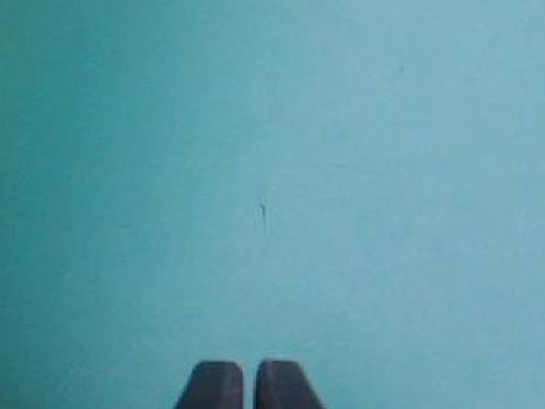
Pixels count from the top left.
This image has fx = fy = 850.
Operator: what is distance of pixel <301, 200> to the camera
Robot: Around 37.3 centimeters.
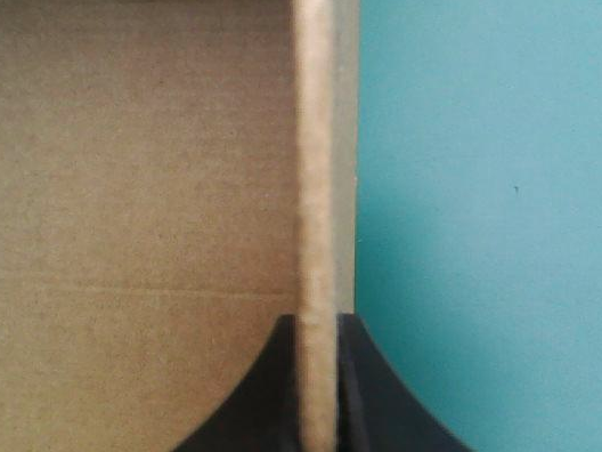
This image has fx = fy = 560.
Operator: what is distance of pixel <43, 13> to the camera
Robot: Around 16.8 centimeters.
